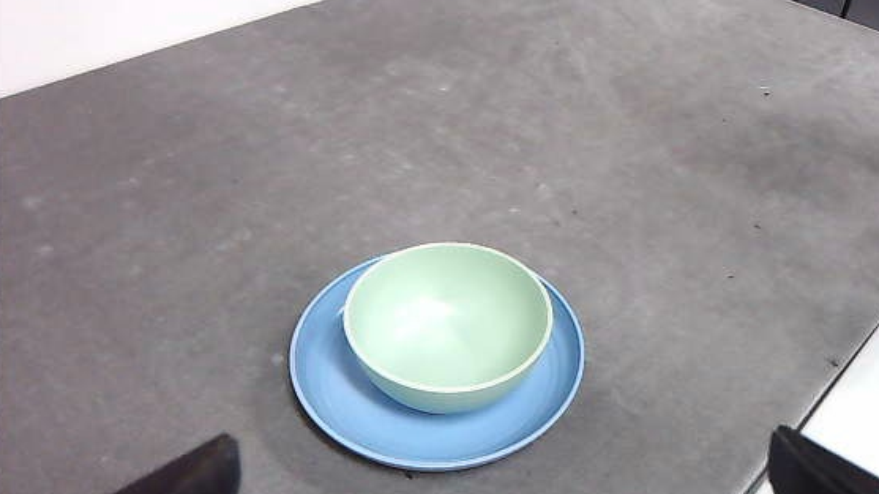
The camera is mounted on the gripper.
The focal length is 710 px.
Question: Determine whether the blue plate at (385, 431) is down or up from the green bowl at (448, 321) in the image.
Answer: Down.

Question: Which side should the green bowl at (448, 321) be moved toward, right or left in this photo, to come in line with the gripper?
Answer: Right.

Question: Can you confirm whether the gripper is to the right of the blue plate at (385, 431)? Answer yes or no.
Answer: Yes.

